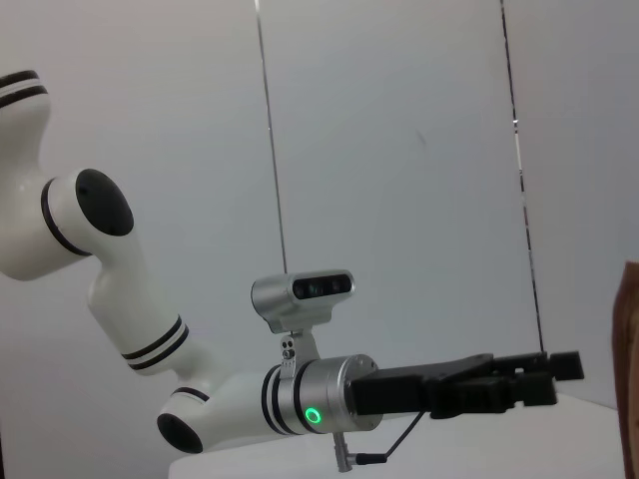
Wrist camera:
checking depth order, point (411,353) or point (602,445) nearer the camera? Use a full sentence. In the depth comparison of point (411,353) and point (602,445), the closer one is point (602,445).
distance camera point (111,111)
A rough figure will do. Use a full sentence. The camera sees point (111,111) at a depth of 89 cm.
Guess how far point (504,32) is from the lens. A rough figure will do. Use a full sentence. In camera coordinates, point (504,32) has a depth of 93 cm.
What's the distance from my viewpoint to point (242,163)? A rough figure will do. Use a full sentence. The camera sees point (242,163) at a depth of 91 cm.
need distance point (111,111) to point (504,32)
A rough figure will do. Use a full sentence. The distance separating point (111,111) and point (504,32) is roughly 60 cm.
